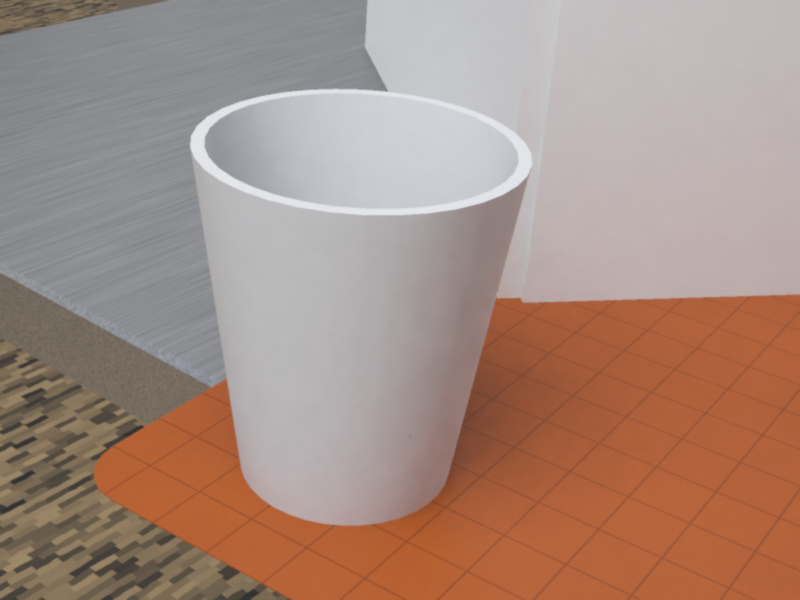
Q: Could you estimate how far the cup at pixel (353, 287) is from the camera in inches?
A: 10.1
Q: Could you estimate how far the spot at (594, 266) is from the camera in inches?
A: 15.9
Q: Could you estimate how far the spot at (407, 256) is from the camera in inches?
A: 10.0
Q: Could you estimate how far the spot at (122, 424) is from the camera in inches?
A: 73.8
